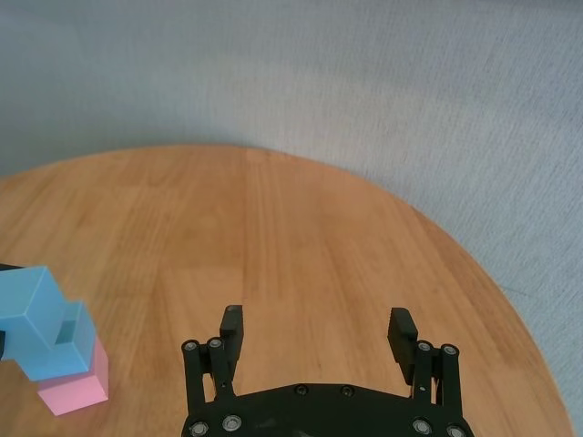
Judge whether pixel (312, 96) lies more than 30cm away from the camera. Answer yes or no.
yes
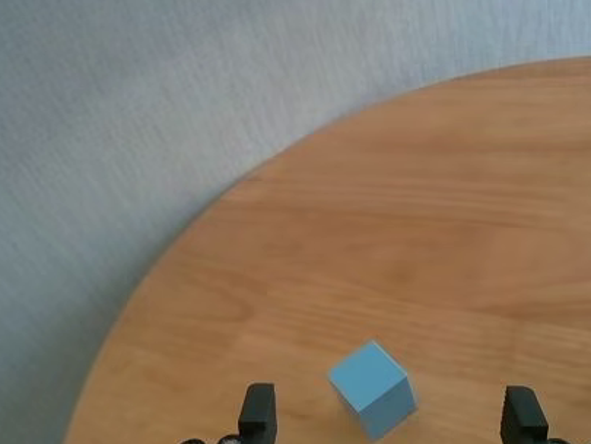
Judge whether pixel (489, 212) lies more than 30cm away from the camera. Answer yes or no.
yes
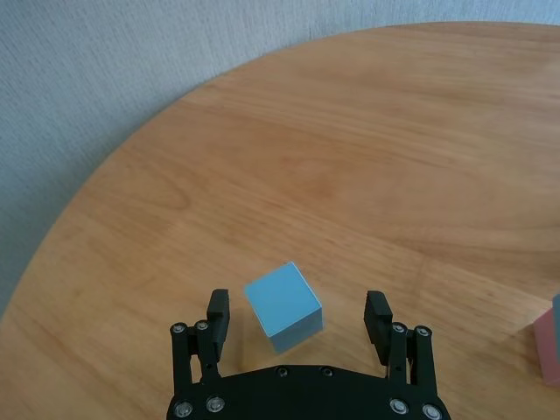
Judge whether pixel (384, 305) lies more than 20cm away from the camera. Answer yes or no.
no
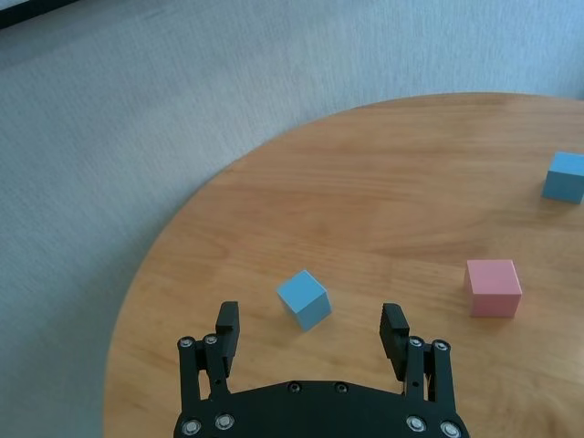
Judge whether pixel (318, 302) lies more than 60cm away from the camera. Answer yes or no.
no
